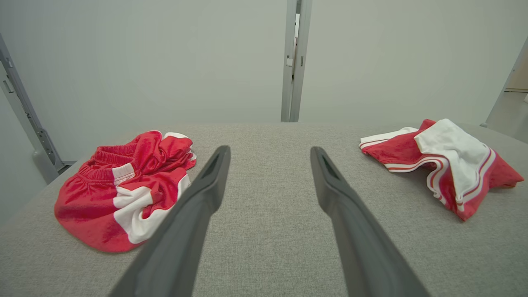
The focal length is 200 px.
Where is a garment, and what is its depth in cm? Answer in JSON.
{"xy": [118, 197], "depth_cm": 22.3}
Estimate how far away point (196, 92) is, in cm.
76.6
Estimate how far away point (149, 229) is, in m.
0.213
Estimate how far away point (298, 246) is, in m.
0.223
